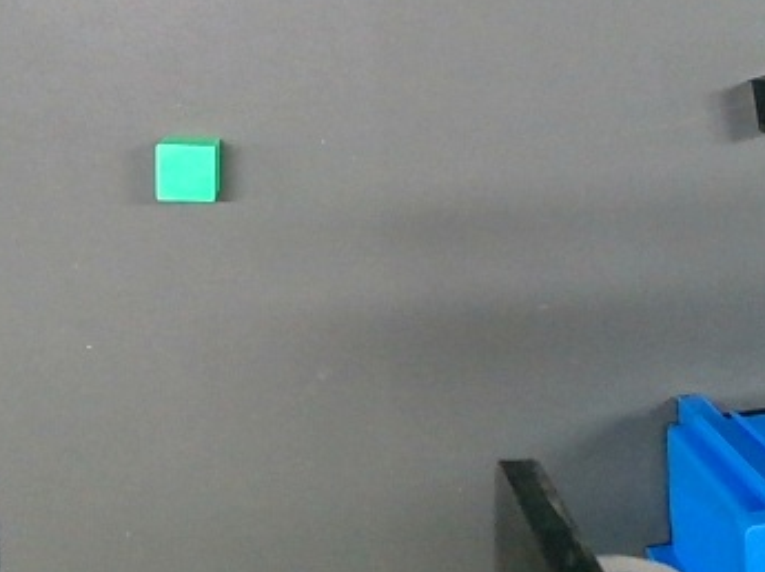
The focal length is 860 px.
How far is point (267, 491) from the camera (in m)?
0.61
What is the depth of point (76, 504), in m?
0.61
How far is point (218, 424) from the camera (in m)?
0.60
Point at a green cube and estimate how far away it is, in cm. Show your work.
Pixel: (189, 162)
Opposite edges: (156, 170), (218, 170)
Span in the image = 218 - 156 = 62 px
Real span ≈ 3.8 cm
Depth = focal length * real span / span in the image = 860 * 3.8 / 62 = 52.7 cm
